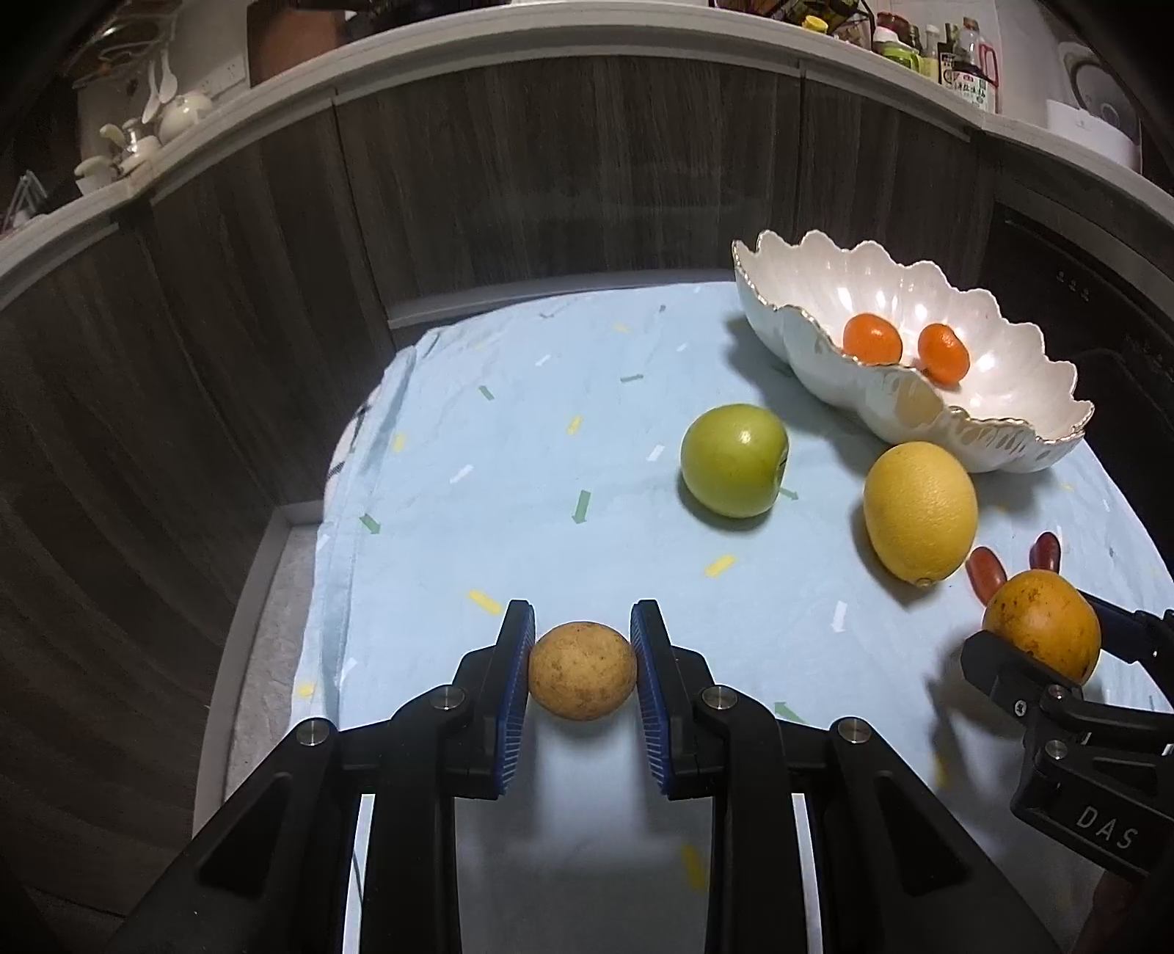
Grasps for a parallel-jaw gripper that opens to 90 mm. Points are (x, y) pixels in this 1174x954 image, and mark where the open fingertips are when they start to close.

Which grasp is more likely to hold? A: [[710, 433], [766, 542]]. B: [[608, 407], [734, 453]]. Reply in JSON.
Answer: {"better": "A", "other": "finger_hits_object"}

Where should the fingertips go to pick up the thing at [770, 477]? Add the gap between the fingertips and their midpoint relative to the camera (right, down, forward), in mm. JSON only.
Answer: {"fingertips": [[638, 489], [814, 478]], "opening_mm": 83, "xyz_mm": [66, -7, 189]}

